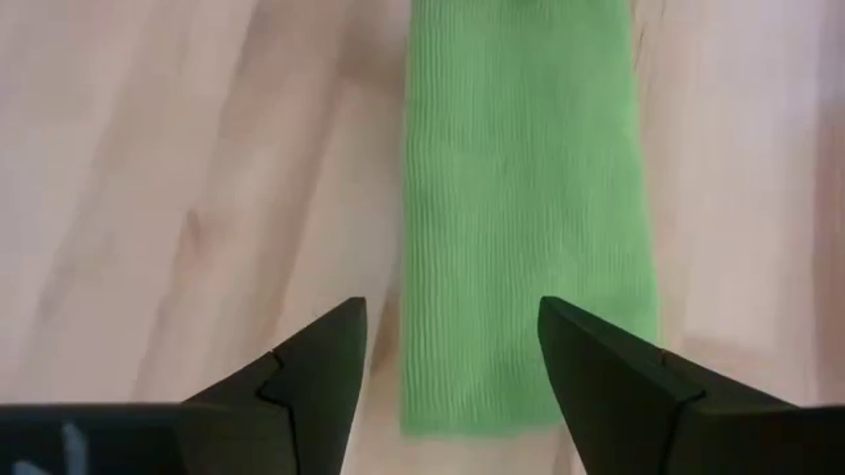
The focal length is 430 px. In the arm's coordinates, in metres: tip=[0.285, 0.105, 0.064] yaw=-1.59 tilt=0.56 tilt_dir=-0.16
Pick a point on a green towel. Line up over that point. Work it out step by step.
Green towel: pixel (526, 228)
Going straight down, the gripper lands at: (429, 317)
Offset right in the picture ≈ 0.046 m
Offset up in the picture ≈ 0.041 m
Picture right, in the arm's axes = (cos(yaw), sin(yaw)) = (cos(-1.59), sin(-1.59)) = (-0.019, -1.000)
Picture up, in the arm's axes = (-sin(yaw), cos(yaw)) = (1.000, -0.019)
Move = offset right × picture right + offset up × picture up = 0.046 × (-0.019, -1.000) + 0.041 × (1.000, -0.019) = (0.040, -0.047) m
Target = tip + move = (0.285, 0.105) + (0.040, -0.047) = (0.325, 0.058) m
Length of the move = √(0.040² + (-0.047)²) = 0.062 m
Lined up before moving (within 0.02 m)? 0.062 ≥ 0.02, so no
